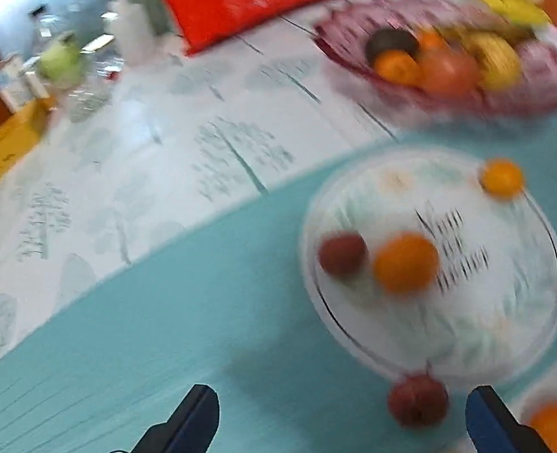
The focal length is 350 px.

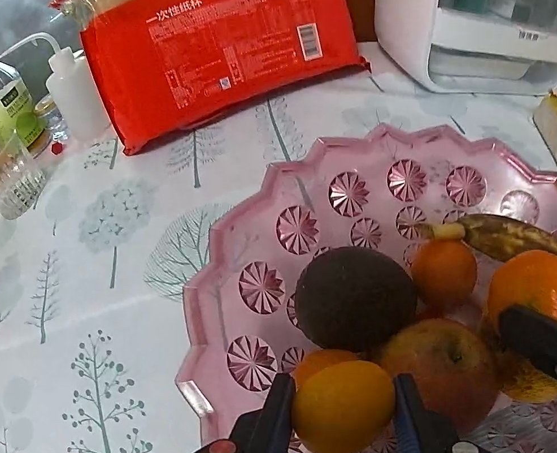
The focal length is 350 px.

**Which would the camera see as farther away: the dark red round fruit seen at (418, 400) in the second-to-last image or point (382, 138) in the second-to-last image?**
point (382, 138) in the second-to-last image

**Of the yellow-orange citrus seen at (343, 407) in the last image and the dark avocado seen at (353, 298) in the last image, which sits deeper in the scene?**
the dark avocado

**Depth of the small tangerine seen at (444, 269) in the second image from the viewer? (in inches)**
7.2 inches

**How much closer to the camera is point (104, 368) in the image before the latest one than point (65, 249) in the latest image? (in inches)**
2.7 inches

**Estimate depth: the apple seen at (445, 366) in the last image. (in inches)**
5.3 inches

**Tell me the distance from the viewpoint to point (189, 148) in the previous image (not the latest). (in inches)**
13.4 inches

